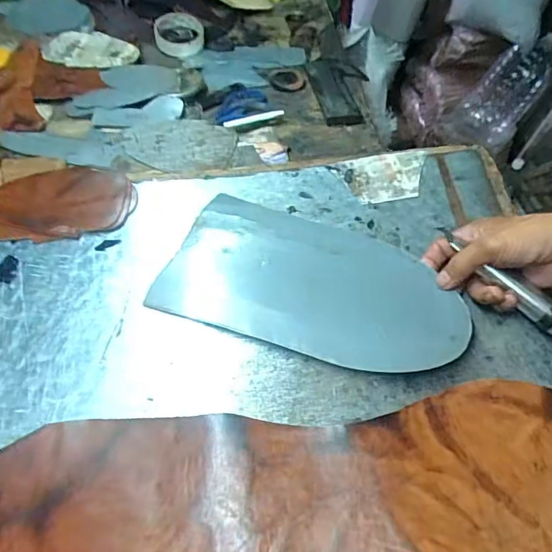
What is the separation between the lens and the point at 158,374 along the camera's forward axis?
16.92 inches

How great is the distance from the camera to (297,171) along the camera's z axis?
575 mm

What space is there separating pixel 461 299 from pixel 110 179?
0.43 meters

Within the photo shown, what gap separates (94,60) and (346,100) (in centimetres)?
41.2

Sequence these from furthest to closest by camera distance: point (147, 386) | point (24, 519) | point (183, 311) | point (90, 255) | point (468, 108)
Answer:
point (468, 108) > point (90, 255) > point (183, 311) > point (147, 386) > point (24, 519)

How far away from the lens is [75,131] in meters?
0.68

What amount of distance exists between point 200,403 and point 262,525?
0.11 m

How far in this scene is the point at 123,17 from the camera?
0.87 m

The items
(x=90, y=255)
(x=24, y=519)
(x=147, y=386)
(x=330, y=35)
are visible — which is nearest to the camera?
(x=24, y=519)

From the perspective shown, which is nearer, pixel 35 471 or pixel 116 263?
pixel 35 471

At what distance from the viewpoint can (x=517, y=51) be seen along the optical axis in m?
1.60

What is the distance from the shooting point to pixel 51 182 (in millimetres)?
565

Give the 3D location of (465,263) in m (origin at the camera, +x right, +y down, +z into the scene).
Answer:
(0.173, -0.012, 0.425)

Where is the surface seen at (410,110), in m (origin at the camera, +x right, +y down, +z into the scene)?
(0.574, -0.707, 1.990)

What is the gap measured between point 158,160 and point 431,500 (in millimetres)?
511

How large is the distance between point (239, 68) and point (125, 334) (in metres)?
0.51

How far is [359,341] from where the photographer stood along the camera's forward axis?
43.0cm

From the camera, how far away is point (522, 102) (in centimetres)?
164.8

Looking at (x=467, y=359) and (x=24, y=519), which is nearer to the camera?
(x=24, y=519)

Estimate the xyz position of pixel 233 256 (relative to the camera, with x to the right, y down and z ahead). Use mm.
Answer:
(-47, -21, 507)

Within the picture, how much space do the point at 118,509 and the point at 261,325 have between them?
19.4 cm

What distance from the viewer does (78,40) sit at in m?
0.78

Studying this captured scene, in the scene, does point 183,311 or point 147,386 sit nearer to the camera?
point 147,386
